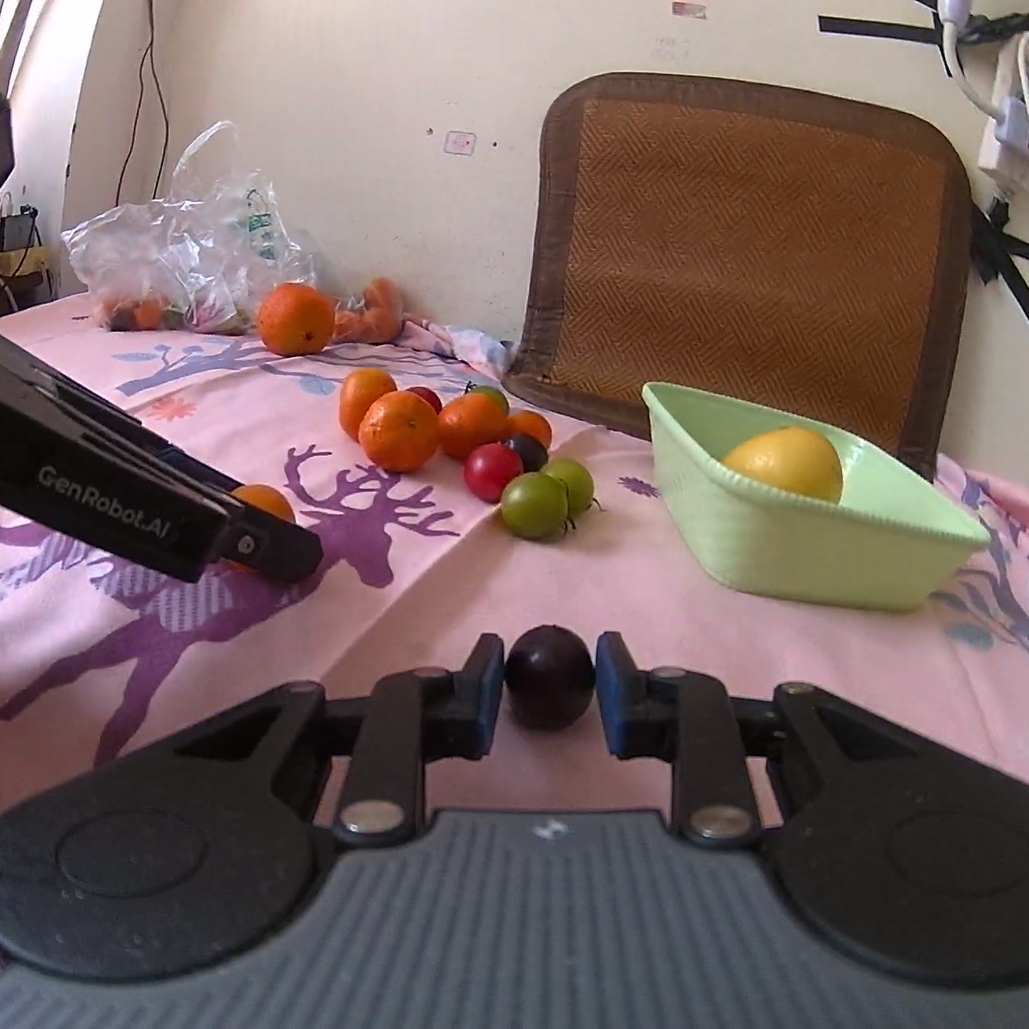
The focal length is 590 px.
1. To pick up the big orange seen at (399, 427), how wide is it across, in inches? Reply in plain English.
From the image, the width of the big orange seen at (399, 427) is estimated at 1.5 inches.
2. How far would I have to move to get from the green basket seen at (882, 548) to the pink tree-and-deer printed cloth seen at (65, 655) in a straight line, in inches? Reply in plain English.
The 3D distance between the green basket seen at (882, 548) and the pink tree-and-deer printed cloth seen at (65, 655) comes to 12.1 inches.
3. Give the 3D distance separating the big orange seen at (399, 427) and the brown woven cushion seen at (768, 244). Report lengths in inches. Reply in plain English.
In the real scene, the big orange seen at (399, 427) and the brown woven cushion seen at (768, 244) are separated by 13.8 inches, point to point.
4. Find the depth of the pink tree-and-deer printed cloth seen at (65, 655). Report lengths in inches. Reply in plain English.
Looking through the camera, the pink tree-and-deer printed cloth seen at (65, 655) is about 5.3 inches away.
